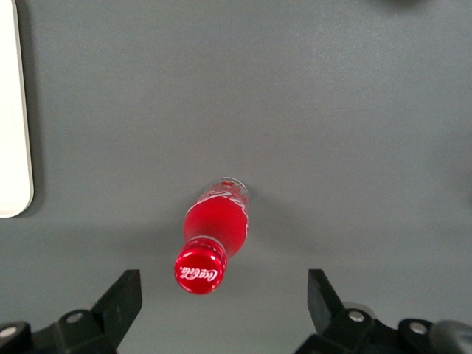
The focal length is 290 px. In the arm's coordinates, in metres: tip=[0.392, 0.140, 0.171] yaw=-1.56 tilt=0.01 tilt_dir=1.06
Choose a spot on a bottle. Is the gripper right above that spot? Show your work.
Bottle: at (215, 223)
Spot straight below the gripper: (221, 274)
Error right in the picture ≈ -0.008 m
Error up in the picture ≈ 0.016 m
Picture right, in the arm's axes = (cos(yaw), sin(yaw)) = (cos(-1.56), sin(-1.56)) = (0.011, -1.000)
Picture up, in the arm's axes = (-sin(yaw), cos(yaw)) = (1.000, 0.011)
Move = error right × picture right + error up × picture up = -0.008 × (0.011, -1.000) + 0.016 × (1.000, 0.011) = (0.016, 0.008) m
Goal = tip + move = (0.392, 0.140) + (0.016, 0.008) = (0.408, 0.148) m
Distance to move = √(0.016² + 0.008²) = 0.018 m
Lined up (within 0.02 m)? 0.018 < 0.02, so yes
